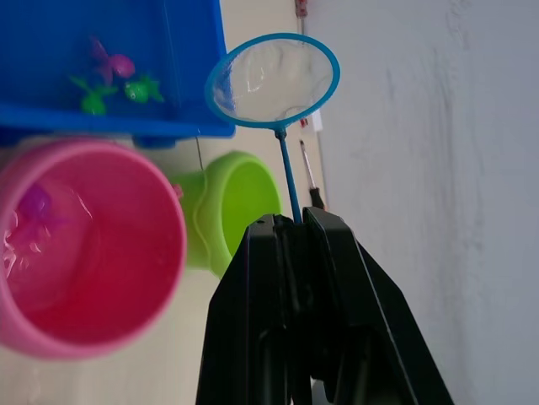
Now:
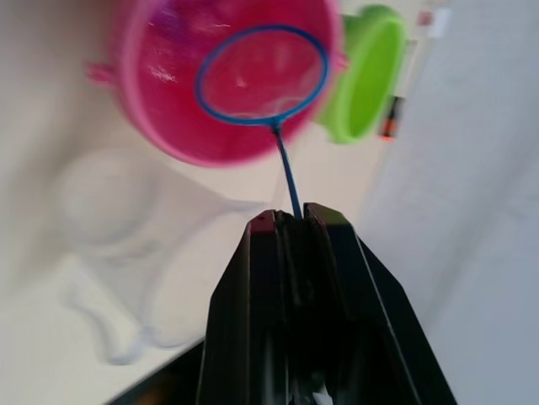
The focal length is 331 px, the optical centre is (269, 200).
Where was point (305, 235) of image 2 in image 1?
on the gripper
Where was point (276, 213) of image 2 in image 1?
on the gripper
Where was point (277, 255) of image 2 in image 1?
on the gripper
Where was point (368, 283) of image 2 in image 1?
on the gripper
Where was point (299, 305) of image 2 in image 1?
on the gripper
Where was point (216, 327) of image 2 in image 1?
on the gripper
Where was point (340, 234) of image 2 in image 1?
on the gripper
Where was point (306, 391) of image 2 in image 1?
on the gripper
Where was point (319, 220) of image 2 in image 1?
on the gripper
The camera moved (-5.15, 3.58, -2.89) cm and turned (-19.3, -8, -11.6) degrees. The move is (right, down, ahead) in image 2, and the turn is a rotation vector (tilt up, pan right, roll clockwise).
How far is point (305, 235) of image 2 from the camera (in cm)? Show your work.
Match in image 1: it moves with the camera, so can't triangulate
Depth ≈ 7.6 cm
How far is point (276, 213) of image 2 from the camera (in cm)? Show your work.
Match in image 1: it moves with the camera, so can't triangulate
Depth ≈ 8.5 cm
